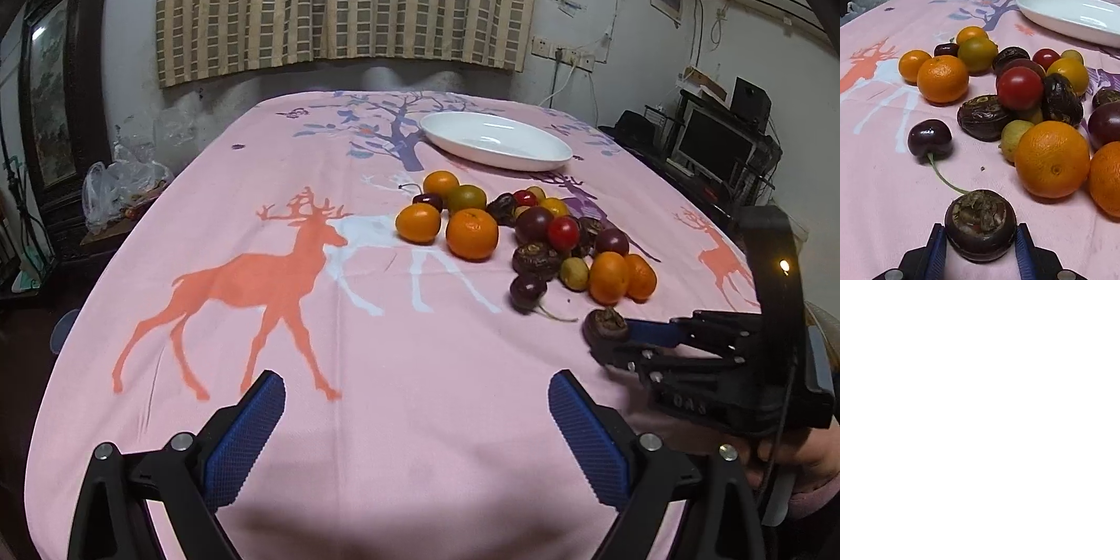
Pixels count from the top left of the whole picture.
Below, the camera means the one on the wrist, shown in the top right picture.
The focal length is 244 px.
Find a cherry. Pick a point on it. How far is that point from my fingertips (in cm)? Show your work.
Where the fingertips would meet: pixel (983, 235), depth ≈ 12.9 cm
Cherry: pixel (929, 137), depth ≈ 15.3 cm
Forward = object depth - fingertip depth = 15.3 - 12.9 = 2.4 cm
Right of the fingertips ≈ -3.4 cm
Down from the fingertips ≈ -5.7 cm
Distance = √(forward² + right² + down²) = √(2.4² + (-3.4)² + (-5.7)²) = 7.1 cm
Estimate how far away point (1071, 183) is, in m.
0.123
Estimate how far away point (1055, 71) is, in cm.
18.5
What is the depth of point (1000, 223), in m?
0.114
